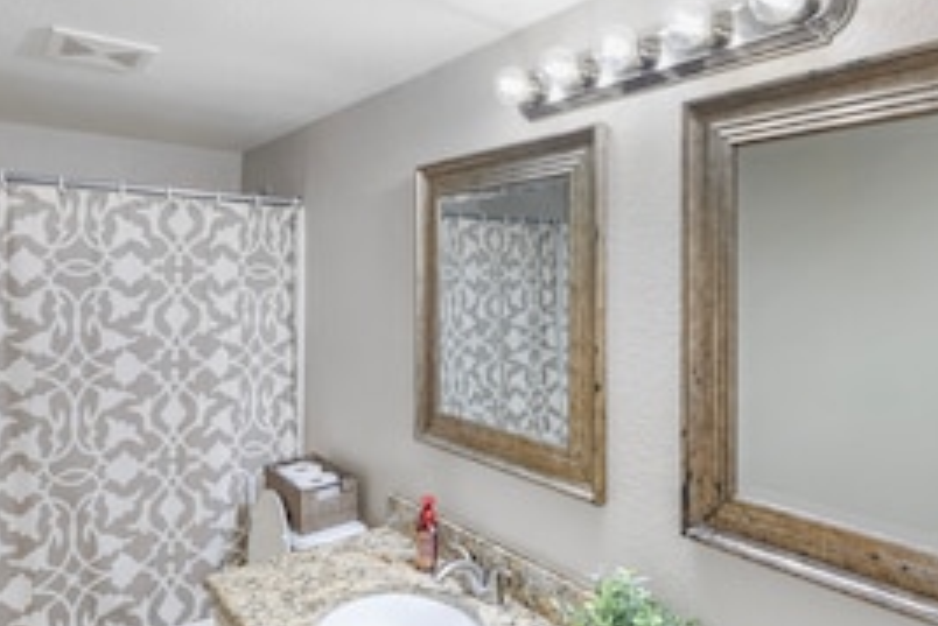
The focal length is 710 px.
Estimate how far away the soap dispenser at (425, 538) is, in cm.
183.7
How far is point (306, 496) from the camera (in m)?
2.238
